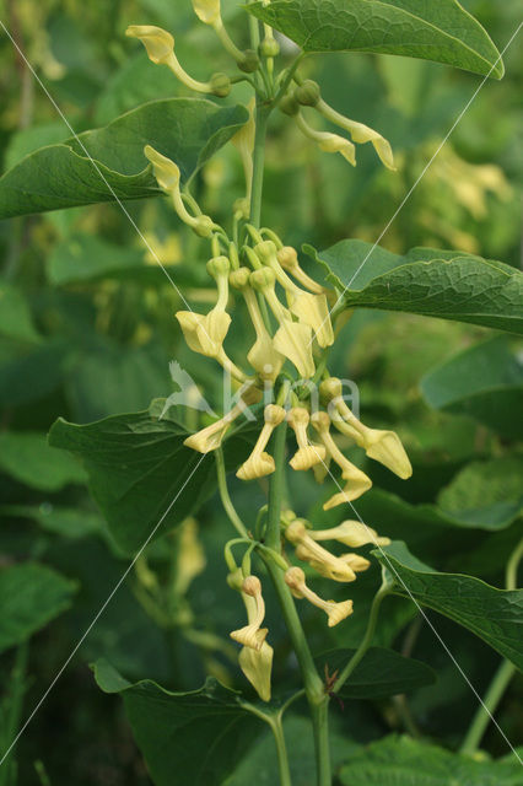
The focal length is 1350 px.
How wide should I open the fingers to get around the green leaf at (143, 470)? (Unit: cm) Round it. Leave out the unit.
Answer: 5
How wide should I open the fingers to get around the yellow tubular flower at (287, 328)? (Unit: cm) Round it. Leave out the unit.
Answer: 1
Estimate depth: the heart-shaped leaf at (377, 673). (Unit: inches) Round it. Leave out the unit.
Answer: 16
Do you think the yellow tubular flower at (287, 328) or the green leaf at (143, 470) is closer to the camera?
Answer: yellow tubular flower
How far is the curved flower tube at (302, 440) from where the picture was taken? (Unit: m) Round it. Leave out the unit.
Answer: 0.36
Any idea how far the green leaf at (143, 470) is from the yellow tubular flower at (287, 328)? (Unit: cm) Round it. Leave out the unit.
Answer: 8
